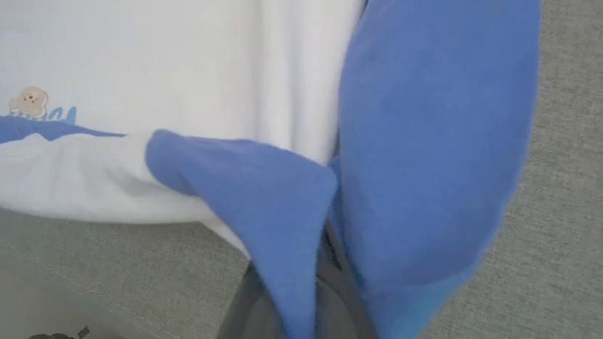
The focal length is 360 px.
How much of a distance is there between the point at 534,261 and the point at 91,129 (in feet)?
0.771

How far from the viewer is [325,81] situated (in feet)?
0.518

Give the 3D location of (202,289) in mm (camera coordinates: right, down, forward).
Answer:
(-49, 59, 173)

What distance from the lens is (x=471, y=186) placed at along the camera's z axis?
124 mm

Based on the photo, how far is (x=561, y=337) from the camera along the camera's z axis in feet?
0.421

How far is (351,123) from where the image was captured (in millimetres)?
129

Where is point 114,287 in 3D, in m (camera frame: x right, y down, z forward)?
(-0.102, 0.065, 0.189)

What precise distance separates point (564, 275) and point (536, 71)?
0.082 m

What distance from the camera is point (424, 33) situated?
138 millimetres

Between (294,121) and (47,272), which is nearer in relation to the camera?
(294,121)

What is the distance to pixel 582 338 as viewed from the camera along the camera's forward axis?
126 millimetres

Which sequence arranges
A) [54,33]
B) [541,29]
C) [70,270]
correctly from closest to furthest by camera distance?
[541,29] → [70,270] → [54,33]

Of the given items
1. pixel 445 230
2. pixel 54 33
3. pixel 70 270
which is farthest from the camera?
pixel 54 33

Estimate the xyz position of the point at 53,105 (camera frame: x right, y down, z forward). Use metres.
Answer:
(-0.161, -0.042, 0.224)

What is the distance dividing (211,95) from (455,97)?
121mm

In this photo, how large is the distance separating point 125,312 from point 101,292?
0.020m

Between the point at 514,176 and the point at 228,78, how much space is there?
14.1 centimetres

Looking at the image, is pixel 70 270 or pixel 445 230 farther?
pixel 70 270

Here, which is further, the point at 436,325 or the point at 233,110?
the point at 233,110

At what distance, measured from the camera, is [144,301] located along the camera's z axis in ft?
0.597

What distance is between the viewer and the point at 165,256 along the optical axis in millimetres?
182

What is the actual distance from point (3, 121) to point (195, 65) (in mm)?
116

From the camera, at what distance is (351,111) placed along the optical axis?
0.433 ft
